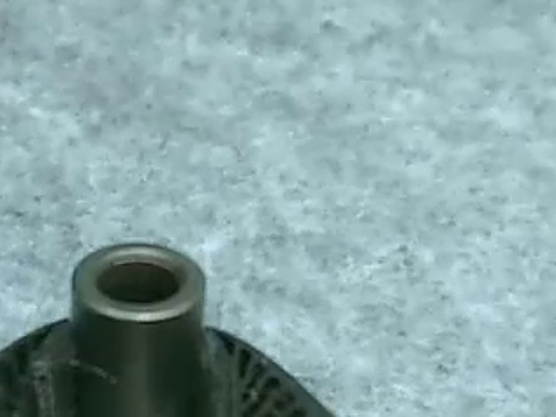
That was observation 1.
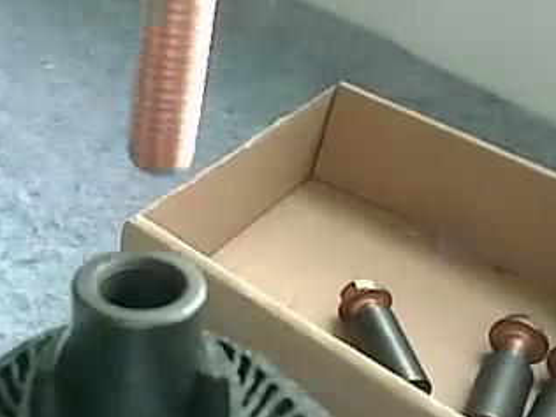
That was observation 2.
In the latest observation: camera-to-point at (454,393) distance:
0.292 m.
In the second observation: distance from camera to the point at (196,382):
0.113 m.
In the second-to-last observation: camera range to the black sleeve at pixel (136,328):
0.103 m.
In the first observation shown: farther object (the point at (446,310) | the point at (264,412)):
The point at (446,310).
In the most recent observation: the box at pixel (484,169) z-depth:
0.341 m.
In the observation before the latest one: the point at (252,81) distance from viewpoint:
0.157 m.
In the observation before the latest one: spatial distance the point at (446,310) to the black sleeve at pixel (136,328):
0.076 m.
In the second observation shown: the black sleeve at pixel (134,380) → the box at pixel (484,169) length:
0.260 m.
